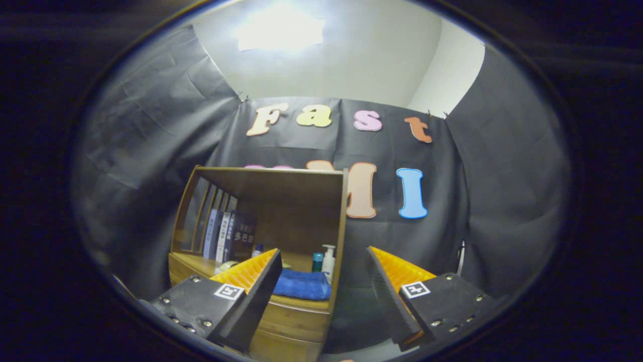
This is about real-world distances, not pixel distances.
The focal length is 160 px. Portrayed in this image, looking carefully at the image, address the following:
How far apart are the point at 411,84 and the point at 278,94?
1616mm

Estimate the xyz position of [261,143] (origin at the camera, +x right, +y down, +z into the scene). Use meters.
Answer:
(-0.396, -0.315, 0.939)

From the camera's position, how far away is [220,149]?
34.57 inches

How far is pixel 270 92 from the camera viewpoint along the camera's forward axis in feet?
5.29

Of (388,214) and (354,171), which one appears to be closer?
(388,214)

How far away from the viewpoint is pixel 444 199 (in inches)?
29.31

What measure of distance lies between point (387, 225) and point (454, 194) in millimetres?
499

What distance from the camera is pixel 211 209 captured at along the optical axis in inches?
22.32

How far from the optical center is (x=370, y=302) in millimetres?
538

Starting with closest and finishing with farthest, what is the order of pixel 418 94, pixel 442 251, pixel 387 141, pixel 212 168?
pixel 212 168, pixel 442 251, pixel 387 141, pixel 418 94

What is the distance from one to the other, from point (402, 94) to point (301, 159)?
1.68 metres

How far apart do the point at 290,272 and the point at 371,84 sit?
2.06m

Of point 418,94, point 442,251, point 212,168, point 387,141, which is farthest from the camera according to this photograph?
point 418,94

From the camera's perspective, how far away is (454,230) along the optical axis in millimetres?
665

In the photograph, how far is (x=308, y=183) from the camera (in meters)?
0.52

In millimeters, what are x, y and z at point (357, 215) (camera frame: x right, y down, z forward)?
(151, 152, 750)

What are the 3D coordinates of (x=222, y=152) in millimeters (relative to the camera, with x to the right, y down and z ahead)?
(-655, -256, 882)

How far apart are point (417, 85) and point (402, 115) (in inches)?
37.38

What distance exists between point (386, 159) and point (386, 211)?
341mm

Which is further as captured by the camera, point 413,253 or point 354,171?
point 354,171

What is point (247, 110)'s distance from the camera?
3.518 ft

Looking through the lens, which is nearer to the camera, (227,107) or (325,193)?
(325,193)

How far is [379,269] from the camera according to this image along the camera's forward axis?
0.339 ft
